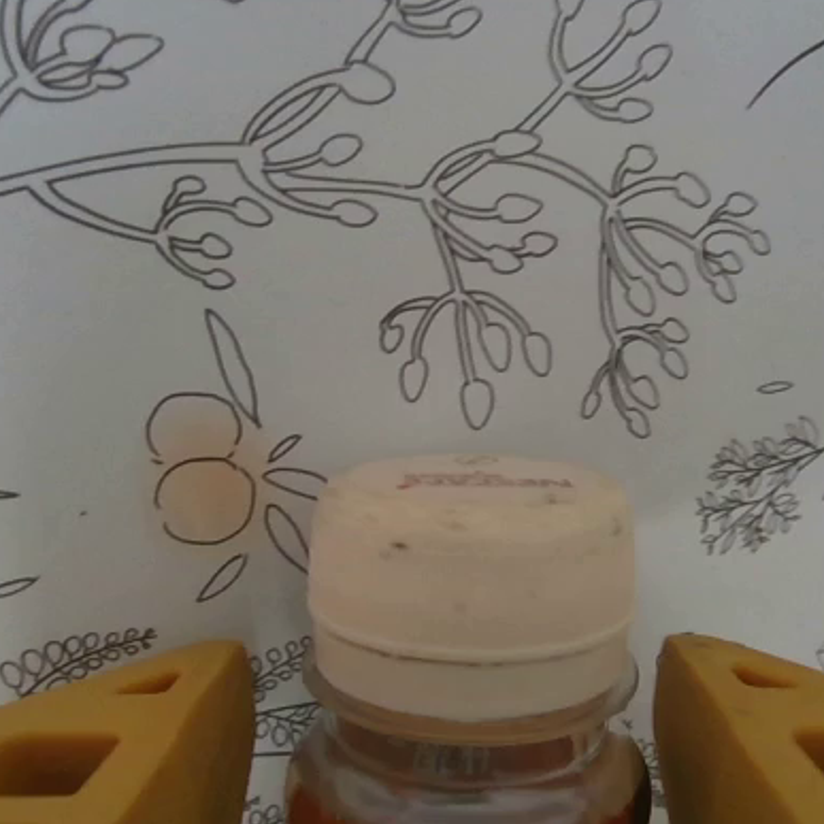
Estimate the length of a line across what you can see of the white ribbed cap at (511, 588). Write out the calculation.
True size ≈ 3.2 cm
Edges: (309, 588), (633, 588)
Apparent size = 633 - 309 = 324 px
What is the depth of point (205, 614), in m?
0.094
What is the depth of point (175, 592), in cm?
9.2
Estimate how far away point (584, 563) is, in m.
0.077
